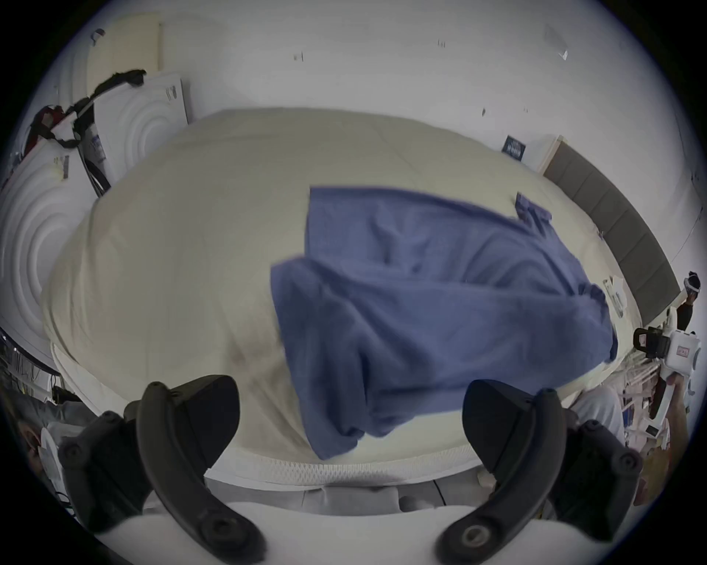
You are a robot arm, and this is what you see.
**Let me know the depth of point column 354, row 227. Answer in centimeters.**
26.0

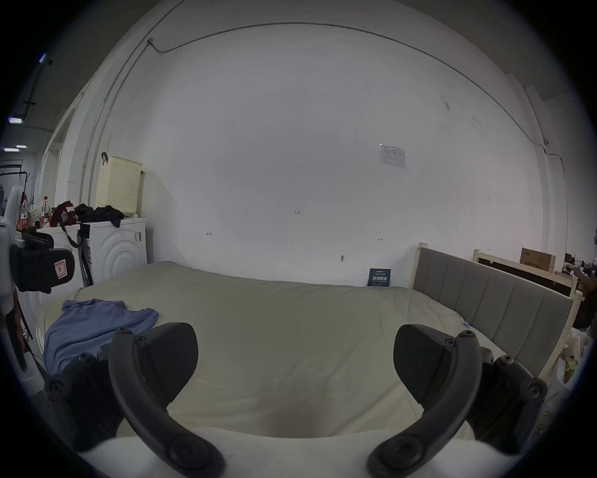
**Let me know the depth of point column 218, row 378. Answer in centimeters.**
33.7

